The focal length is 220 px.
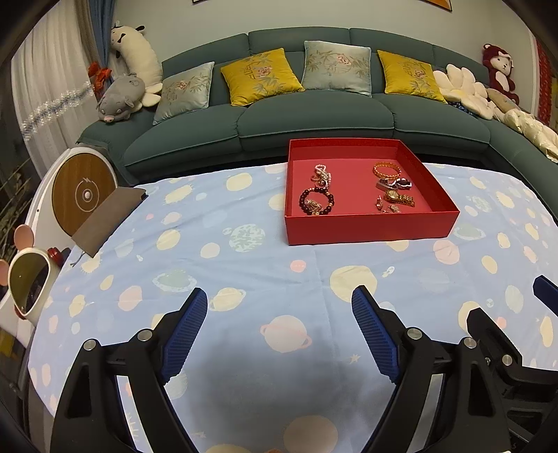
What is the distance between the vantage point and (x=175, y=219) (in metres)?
0.355

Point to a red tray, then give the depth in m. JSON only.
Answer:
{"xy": [370, 228], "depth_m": 0.248}

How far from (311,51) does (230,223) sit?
4.275ft

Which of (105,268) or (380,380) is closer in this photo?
(380,380)

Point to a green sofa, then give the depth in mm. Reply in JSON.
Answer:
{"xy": [314, 115], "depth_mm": 807}

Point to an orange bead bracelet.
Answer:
(387, 170)

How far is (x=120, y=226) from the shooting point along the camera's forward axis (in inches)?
14.61

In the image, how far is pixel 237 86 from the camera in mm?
1010

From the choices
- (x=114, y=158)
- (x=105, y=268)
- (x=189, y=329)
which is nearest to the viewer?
(x=189, y=329)

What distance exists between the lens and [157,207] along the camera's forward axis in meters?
0.395

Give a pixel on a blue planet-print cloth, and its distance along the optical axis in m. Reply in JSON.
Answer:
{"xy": [244, 265], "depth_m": 0.267}

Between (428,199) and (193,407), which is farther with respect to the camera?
(428,199)

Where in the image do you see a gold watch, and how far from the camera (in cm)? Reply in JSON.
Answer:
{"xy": [399, 198], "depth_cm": 30.6}

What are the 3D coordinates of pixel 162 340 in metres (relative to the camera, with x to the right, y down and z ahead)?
(-0.046, 0.042, 0.068)

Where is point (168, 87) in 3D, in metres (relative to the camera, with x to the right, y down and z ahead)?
(-0.741, -0.975, 1.048)

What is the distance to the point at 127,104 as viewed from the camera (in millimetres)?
826

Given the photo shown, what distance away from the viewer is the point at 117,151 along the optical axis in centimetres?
90.6

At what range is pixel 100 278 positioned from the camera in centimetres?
27.3

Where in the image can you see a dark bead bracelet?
[316, 201]

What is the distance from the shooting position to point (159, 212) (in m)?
0.378

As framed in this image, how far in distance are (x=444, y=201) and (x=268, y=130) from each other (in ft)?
2.516

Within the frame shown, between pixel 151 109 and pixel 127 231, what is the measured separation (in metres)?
1.266

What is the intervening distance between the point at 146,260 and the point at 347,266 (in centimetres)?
29.3
